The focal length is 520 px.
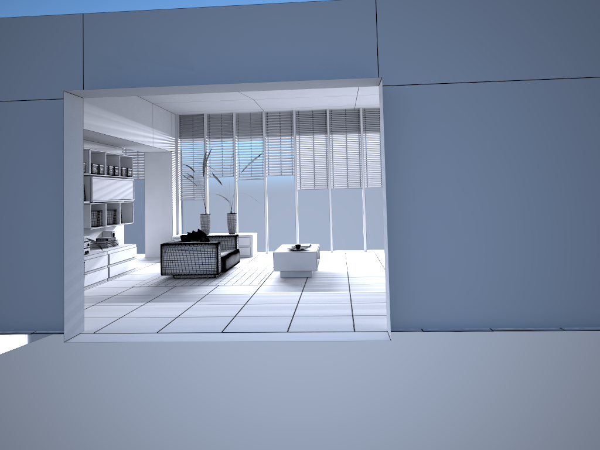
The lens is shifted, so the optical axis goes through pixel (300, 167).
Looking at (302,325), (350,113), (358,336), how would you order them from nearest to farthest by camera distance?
(358,336)
(302,325)
(350,113)

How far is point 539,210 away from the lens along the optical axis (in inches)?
182

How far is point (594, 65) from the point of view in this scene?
15.3ft

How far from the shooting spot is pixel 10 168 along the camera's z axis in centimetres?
501

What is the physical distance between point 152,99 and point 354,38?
223 inches

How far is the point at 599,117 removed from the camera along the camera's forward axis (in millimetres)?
4629

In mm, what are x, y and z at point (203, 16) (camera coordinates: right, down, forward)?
(-929, -1446, 4948)

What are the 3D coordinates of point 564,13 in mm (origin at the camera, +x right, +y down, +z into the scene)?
(2408, -1405, 4700)

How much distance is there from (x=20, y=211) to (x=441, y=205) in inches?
157

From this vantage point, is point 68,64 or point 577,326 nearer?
point 577,326

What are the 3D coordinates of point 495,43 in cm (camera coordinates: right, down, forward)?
(180, -114, 473)

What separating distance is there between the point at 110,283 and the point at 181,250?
1.12m

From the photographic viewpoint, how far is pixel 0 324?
4943mm

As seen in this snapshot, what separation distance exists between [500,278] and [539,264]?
371mm

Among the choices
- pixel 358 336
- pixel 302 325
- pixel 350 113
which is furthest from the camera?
pixel 350 113

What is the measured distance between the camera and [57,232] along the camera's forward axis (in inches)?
195

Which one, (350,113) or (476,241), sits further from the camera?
(350,113)

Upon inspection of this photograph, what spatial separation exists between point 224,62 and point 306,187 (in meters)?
6.41

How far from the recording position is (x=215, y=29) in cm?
493

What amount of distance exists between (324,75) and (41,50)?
2.79 m

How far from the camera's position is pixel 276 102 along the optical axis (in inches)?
398

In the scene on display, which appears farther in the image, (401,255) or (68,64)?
(68,64)

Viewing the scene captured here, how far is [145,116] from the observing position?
9490 millimetres
